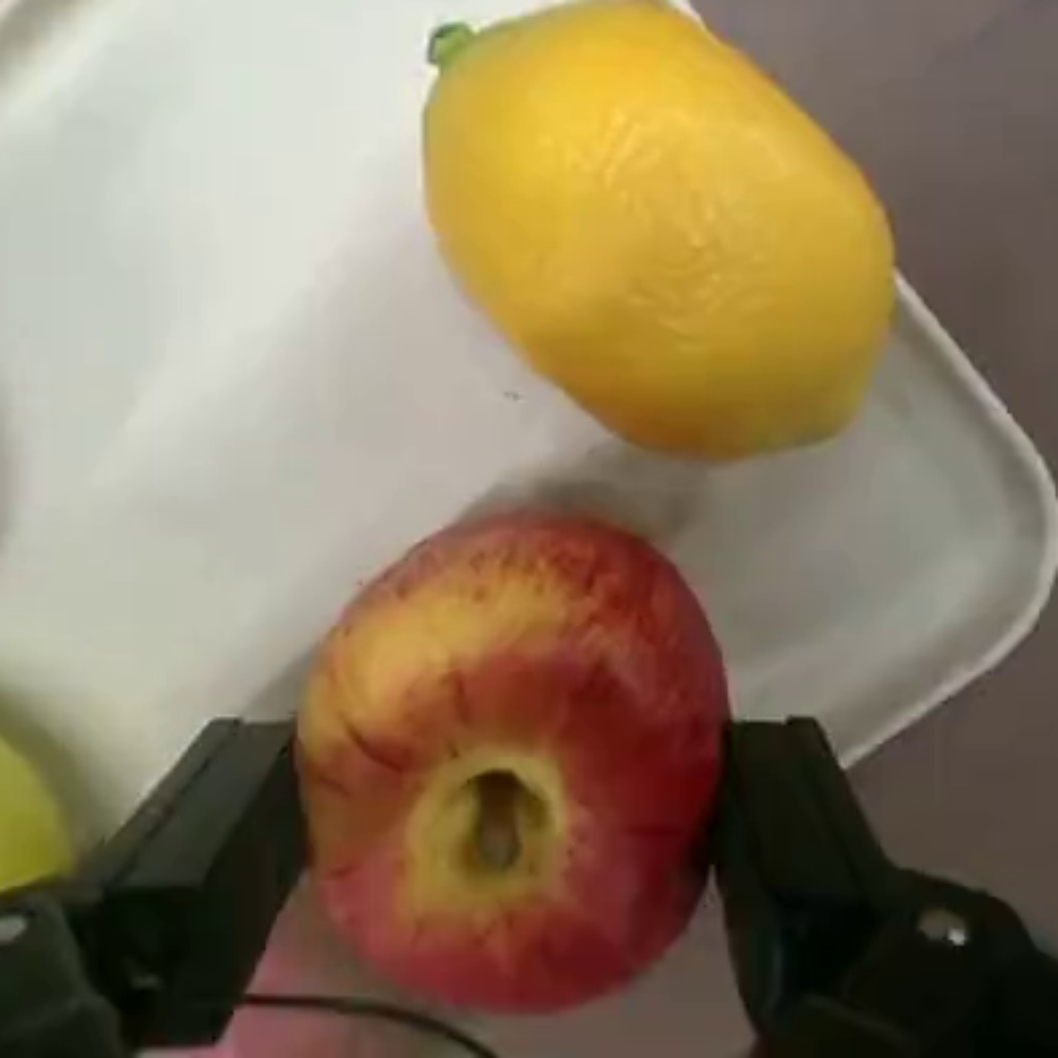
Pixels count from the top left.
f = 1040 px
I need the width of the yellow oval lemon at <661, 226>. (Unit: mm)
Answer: 55 millimeters.
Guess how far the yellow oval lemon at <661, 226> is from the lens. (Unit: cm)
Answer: 14.7 centimeters.
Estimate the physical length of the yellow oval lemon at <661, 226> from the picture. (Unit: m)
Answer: 0.094 meters.
